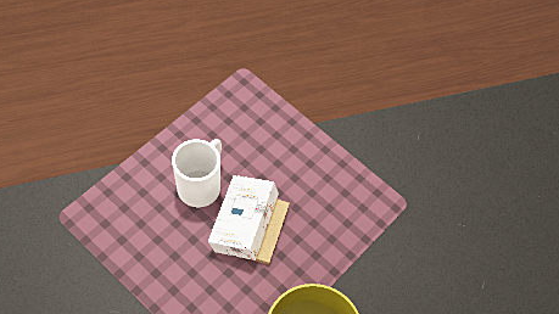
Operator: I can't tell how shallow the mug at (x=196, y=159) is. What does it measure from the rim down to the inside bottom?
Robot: 0.100 meters
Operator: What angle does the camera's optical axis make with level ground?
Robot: 60 degrees
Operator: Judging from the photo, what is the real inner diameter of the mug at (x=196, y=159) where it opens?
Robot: 0.069 meters
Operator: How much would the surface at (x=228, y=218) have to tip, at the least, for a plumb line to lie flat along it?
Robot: 74 degrees
